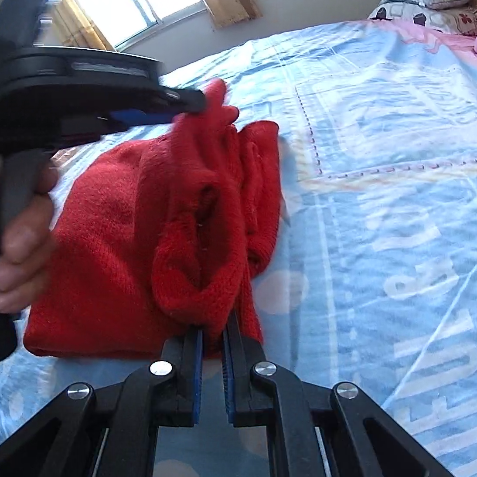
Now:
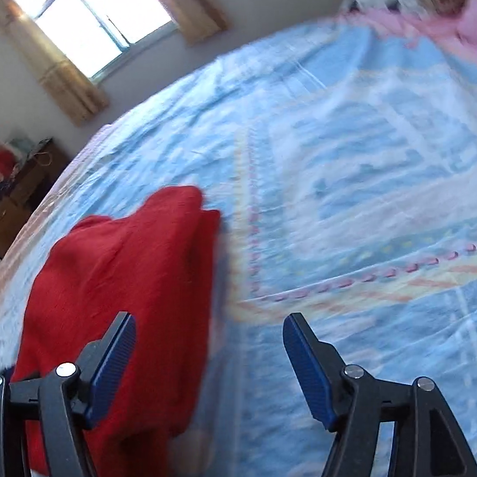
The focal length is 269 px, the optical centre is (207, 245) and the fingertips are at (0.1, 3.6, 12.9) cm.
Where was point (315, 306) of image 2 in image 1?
[370, 181]
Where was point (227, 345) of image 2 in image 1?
[303, 206]
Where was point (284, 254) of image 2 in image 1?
[339, 154]
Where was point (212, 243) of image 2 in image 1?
[279, 145]
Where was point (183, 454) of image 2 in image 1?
[273, 293]
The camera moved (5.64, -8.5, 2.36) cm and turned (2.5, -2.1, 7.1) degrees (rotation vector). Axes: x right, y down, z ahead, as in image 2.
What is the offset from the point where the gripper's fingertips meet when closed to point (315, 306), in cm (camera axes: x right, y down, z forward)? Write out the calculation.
Match in image 1: (370, 181)
Lens distortion: too large to triangulate
Depth ≈ 13.3 cm
Right of the camera ≈ 5.8 cm
Down from the camera ≈ 3.3 cm
From the fingertips = (right, down, depth) - fingertips = (5.8, 3.3, 13.3) - (0.1, 3.6, 12.9) = (5.7, -0.3, 0.4) cm
If I closed now, would that point be between the fingertips? no
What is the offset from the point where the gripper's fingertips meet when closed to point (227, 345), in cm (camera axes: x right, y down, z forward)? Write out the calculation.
Match in image 1: (303, 206)
Lens distortion: small
Without the rotation = (303, 206) rotated by (-2.5, 2.1, -7.1) degrees = (309, 205)
Shift in y = 205 - 345 = -140 px
Pixels from centre = 205 - 245 = -40 px
Depth = (focal length * move down - pixels from centre * move ahead) / shift = (269 * (-8.5) - (-40) * 2.36) / (-140) = (-2286.5 - (-94.4)) / (-140) = -2192.1 / (-140) = 15.7 cm
Right of the camera ≈ 1.2 cm
Down from the camera ≈ 6.1 cm
From the fingertips = (right, down, depth) - fingertips = (1.2, 6.1, 15.7) - (0.1, 3.6, 12.9) = (1.1, 2.5, 2.8) cm
If I closed now, would that point be between the fingertips? no
